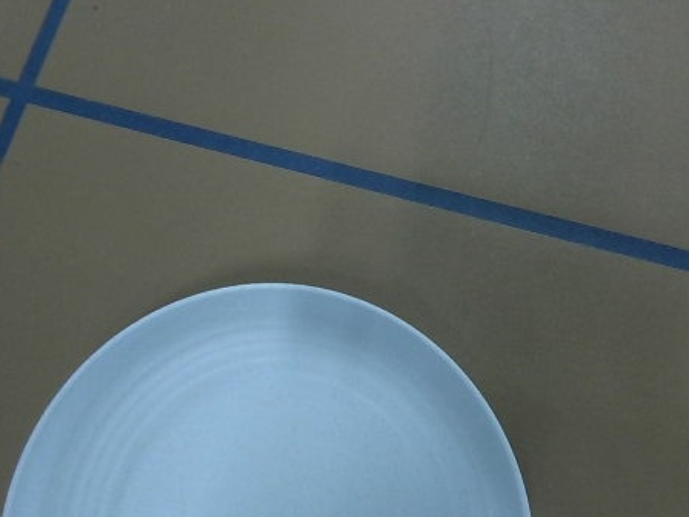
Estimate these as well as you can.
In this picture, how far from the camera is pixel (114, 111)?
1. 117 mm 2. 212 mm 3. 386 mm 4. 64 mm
3.
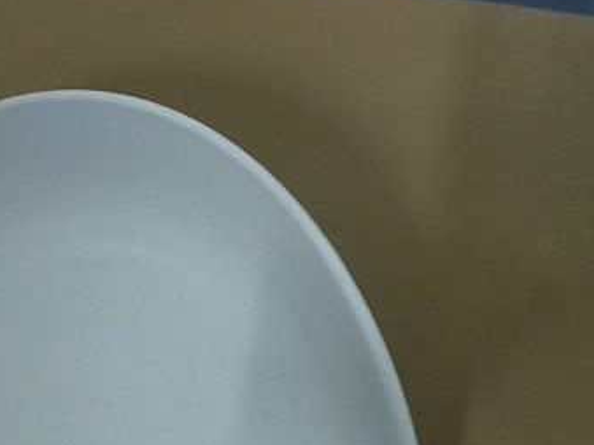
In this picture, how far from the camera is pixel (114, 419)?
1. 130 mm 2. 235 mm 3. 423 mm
2.
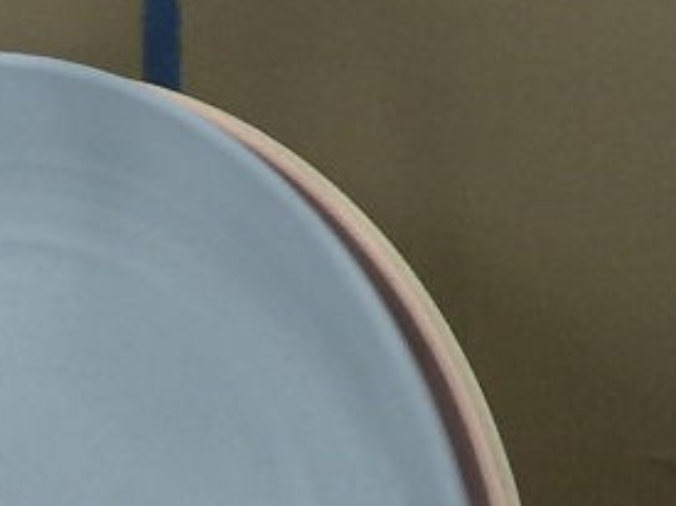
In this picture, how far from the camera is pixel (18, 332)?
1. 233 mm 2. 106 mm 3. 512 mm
1.
